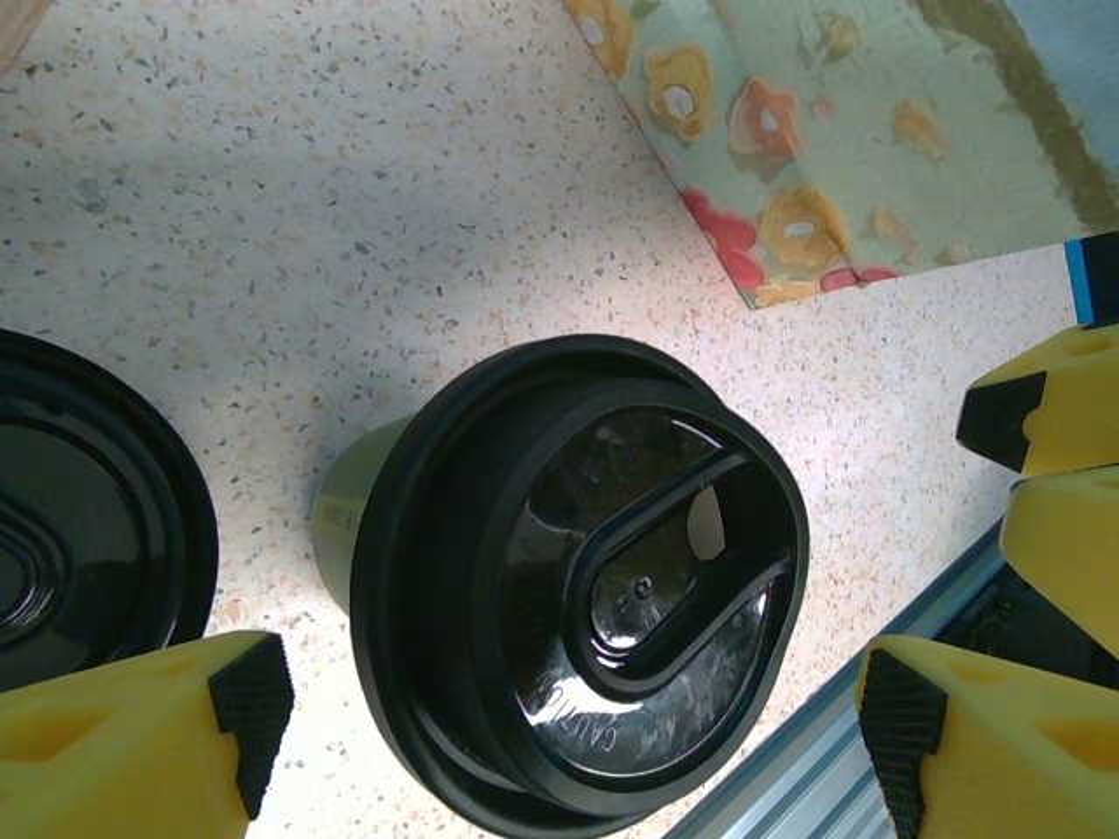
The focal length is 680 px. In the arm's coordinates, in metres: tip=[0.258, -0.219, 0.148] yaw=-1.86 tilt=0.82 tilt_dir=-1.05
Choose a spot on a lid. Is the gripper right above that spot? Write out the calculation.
Lid: pixel (577, 586)
Spot straight below the gripper: (516, 648)
Gap right in the picture ≈ 0.011 m
Gap up in the picture ≈ 0.008 m
Picture right, in the arm's axes = (cos(yaw), sin(yaw)) = (cos(-1.86), sin(-1.86)) = (-0.285, -0.958)
Picture up, in the arm's axes = (-sin(yaw), cos(yaw)) = (0.958, -0.285)
Move = gap right × picture right + gap up × picture up = 0.011 × (-0.285, -0.958) + 0.008 × (0.958, -0.285) = (0.005, -0.013) m
New position = tip + move = (0.258, -0.219) + (0.005, -0.013) = (0.263, -0.232) m
Distance to move = √(0.005² + (-0.013)²) = 0.014 m
Lined up (within 0.02 m)? 0.014 < 0.02, so yes
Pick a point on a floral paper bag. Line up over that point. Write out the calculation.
Floral paper bag: pixel (840, 142)
Spot straight below the gripper: (516, 648)
Gap right in the picture ≈ 0.156 m
Gap up in the picture ≈ 0.142 m
Picture right, in the arm's axes = (cos(yaw), sin(yaw)) = (cos(-1.86), sin(-1.86)) = (-0.285, -0.958)
Picture up, in the arm's axes = (-sin(yaw), cos(yaw)) = (0.958, -0.285)
Move = gap right × picture right + gap up × picture up = 0.156 × (-0.285, -0.958) + 0.142 × (0.958, -0.285) = (0.092, -0.190) m
New position = tip + move = (0.258, -0.219) + (0.092, -0.190) = (0.350, -0.409) m
Distance to move = √(0.092² + (-0.190)²) = 0.211 m
Lined up before the move (within 0.02 m)? 0.211 ≥ 0.02, so no
